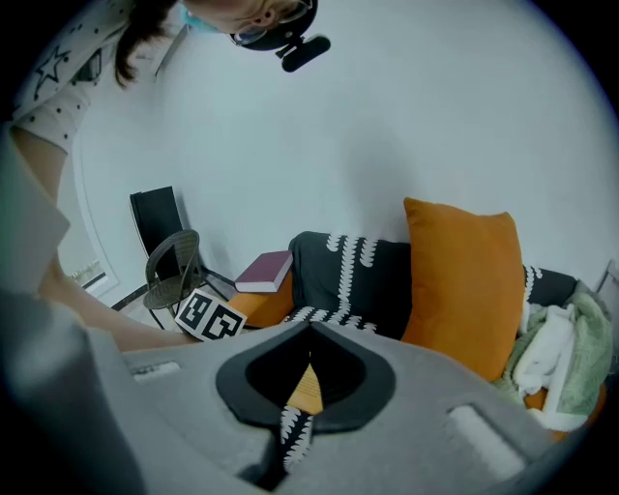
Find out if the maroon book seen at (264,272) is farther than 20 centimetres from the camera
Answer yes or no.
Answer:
Yes.
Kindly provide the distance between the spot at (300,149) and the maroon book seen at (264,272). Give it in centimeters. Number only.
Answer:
46.2
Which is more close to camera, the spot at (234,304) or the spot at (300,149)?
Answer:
spot at (234,304)
